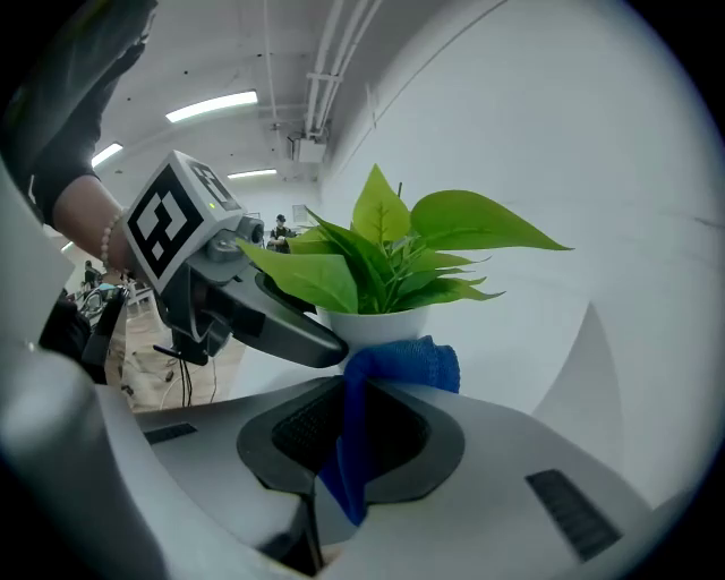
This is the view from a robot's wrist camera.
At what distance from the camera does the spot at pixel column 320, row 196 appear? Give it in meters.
5.603 m, roughly.

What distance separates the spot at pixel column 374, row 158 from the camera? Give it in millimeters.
The camera is 1648 mm from the spot at pixel column 374, row 158.

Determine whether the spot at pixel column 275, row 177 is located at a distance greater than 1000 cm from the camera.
no

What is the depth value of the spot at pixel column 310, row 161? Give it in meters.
I'd estimate 3.534 m.

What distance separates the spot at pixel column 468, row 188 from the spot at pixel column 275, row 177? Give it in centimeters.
Around 626.1 cm.

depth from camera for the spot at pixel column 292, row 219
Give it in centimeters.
Roughly 554.3 cm from the viewpoint.

